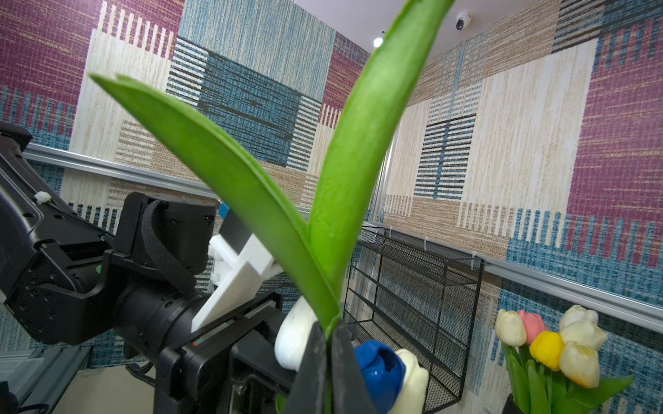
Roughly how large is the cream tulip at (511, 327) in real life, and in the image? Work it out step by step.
True size ≈ 4.5 cm
Edges: (508, 344), (514, 311)
Size in pixels = √((514 − 508)² + (344 − 311)²) = 34 px
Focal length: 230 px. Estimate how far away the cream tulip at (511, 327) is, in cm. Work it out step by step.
Depth = focal length × true size ÷ size in pixels = 230 × 4.5 ÷ 34 = 30.4 cm
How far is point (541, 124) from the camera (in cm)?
47.8
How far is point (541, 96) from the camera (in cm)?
48.3
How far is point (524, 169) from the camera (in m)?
0.49
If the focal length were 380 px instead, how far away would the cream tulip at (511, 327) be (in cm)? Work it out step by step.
Depth = focal length × true size ÷ size in pixels = 380 × 4.5 ÷ 34 = 50.3 cm
